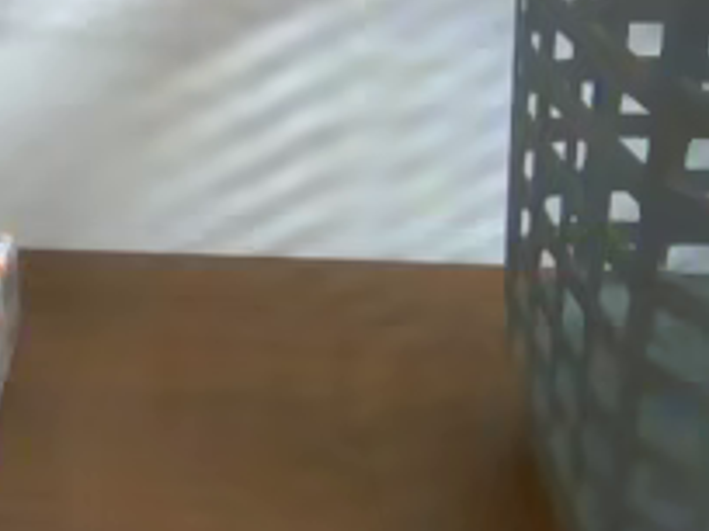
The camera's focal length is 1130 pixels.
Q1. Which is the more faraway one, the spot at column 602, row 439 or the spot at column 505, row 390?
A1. the spot at column 505, row 390

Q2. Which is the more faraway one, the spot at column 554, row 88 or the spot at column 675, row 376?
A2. the spot at column 554, row 88

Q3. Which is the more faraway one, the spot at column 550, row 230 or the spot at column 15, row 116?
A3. the spot at column 15, row 116

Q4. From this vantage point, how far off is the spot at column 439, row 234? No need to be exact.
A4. It's about 25 inches away.

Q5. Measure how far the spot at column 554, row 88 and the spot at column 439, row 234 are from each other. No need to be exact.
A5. Somewhere around 10 inches.

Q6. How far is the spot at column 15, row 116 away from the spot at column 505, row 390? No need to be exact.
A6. Looks like 12 inches.

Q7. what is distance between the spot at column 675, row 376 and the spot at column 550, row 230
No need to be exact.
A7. Around 4 inches, point to point.

